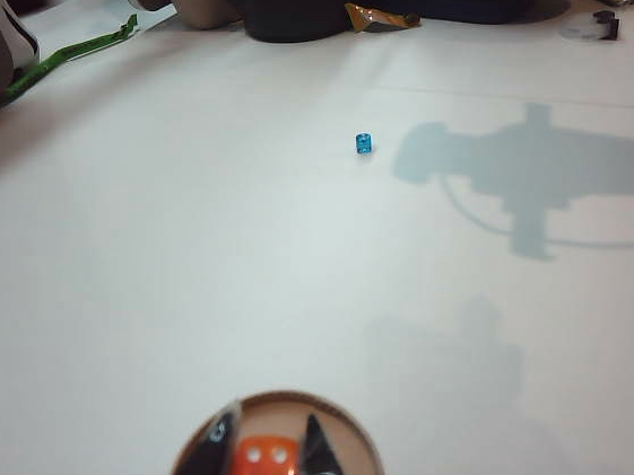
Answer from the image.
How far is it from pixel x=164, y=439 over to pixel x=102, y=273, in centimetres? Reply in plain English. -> The direct distance between pixel x=164, y=439 and pixel x=102, y=273 works out to 13.2 centimetres.
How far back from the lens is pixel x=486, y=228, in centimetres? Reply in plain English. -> From where the picture was taken, pixel x=486, y=228 is about 31.8 centimetres away.
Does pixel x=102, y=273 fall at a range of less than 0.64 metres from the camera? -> yes
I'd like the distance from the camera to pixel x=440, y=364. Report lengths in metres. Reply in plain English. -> From where the picture was taken, pixel x=440, y=364 is about 0.247 metres away.
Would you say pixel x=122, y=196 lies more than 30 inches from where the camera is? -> no
